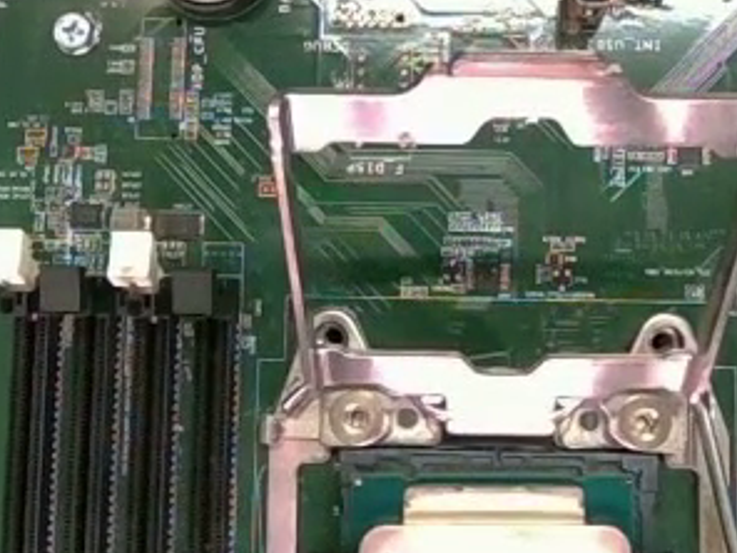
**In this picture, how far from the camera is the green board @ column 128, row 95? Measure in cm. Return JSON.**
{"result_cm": 17.2}

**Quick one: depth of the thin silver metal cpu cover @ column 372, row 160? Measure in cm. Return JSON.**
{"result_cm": 16.9}

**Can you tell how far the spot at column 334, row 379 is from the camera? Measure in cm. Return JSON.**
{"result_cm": 16.4}

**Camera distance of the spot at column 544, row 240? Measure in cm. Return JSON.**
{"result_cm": 16.6}

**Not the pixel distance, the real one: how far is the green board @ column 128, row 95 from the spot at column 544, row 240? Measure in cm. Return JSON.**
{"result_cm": 7.6}

